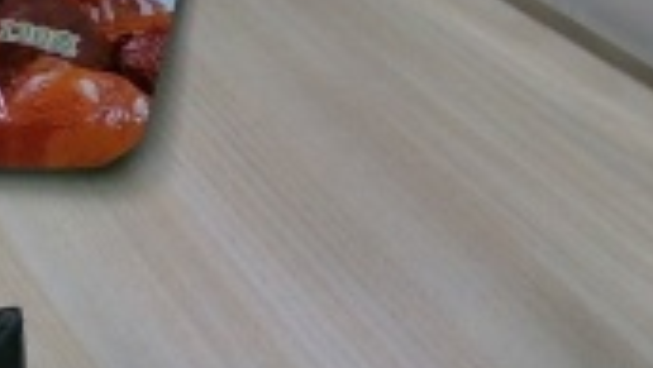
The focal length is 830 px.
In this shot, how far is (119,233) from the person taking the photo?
0.161 m

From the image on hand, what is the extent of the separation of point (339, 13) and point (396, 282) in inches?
3.03

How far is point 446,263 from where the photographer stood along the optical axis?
160 millimetres

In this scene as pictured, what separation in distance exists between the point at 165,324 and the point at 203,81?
6.3 cm

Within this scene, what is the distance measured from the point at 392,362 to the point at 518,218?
0.042 meters

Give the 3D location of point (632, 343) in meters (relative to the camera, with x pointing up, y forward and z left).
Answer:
(-0.029, 0.151, -0.055)

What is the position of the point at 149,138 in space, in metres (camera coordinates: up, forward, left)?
(0.009, 0.177, 0.038)

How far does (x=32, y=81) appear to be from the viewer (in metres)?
0.174

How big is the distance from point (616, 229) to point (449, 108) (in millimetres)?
44

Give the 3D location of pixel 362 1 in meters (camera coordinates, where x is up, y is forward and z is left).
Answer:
(0.043, 0.207, -0.008)

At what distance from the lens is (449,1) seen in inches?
8.20

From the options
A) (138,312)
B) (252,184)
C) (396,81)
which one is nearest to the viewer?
(138,312)

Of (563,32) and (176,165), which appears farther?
(563,32)

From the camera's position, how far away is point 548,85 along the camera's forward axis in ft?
0.629

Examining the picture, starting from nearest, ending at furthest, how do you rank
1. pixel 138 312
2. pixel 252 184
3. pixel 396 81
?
1. pixel 138 312
2. pixel 252 184
3. pixel 396 81

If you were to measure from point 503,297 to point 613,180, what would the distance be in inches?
1.54

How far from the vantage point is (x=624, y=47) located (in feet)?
0.638

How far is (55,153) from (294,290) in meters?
0.057

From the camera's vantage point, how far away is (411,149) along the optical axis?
0.584 ft

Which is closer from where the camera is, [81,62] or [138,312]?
[138,312]

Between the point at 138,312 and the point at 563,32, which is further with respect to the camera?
the point at 563,32

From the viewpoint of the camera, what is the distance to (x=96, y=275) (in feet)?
0.508

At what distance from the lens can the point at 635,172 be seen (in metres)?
0.177
